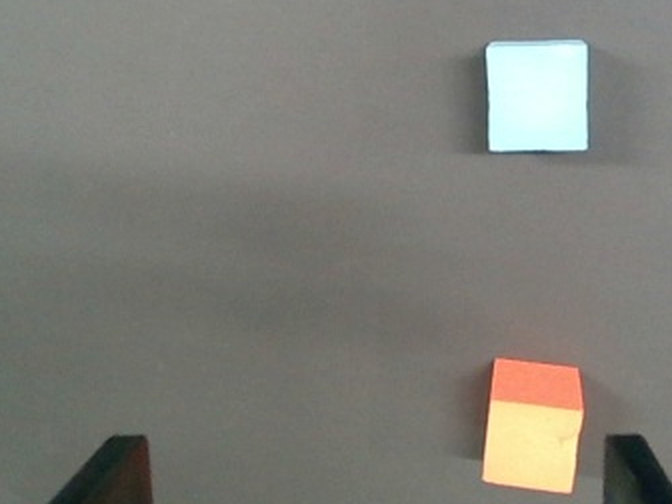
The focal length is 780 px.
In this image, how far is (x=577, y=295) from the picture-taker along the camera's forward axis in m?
0.53

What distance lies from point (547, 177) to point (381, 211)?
11.8cm

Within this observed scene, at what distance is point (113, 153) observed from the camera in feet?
1.91

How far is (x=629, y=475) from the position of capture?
130 mm

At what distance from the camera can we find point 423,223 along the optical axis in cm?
54.4

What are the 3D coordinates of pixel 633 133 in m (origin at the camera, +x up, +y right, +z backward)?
(0.078, 0.196, -0.491)

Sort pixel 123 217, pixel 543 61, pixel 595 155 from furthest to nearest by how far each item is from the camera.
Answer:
pixel 123 217, pixel 595 155, pixel 543 61

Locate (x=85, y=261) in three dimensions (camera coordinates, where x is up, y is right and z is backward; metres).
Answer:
(-0.006, -0.191, -0.617)

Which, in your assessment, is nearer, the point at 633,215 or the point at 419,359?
the point at 633,215

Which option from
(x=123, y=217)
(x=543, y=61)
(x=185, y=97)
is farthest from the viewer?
(x=123, y=217)

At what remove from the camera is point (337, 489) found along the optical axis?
63.0 cm

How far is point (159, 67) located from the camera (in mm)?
553

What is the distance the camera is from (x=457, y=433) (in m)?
0.59

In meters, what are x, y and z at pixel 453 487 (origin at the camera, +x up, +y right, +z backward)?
(-0.180, 0.091, -0.606)

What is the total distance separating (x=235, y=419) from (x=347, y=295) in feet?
0.47

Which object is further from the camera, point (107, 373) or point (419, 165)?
point (107, 373)

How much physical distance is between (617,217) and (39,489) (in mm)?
528

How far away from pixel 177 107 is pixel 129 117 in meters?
0.04

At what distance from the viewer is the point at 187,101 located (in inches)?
21.89

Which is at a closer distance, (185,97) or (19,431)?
(185,97)

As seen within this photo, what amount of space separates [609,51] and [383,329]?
253mm

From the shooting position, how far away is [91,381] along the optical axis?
25.65 inches

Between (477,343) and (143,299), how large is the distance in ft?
0.84
